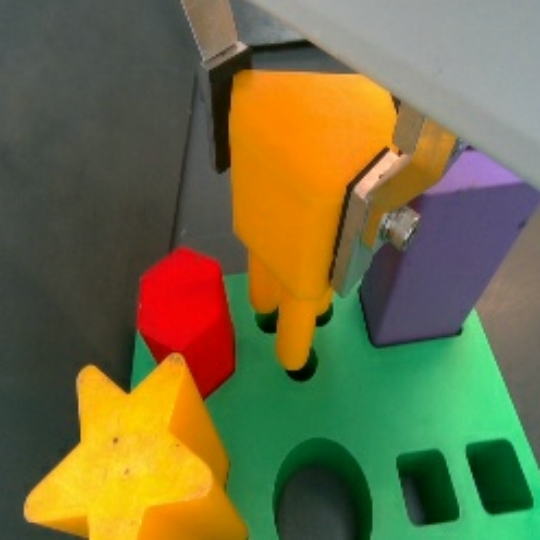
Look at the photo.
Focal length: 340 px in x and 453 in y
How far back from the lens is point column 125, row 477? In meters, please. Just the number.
0.096
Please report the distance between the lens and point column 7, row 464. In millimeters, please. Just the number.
181
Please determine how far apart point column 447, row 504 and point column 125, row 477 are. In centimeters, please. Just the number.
17.7
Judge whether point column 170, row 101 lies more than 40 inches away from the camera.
no
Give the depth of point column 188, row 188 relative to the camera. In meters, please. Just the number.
0.366
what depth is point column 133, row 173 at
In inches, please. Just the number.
12.5
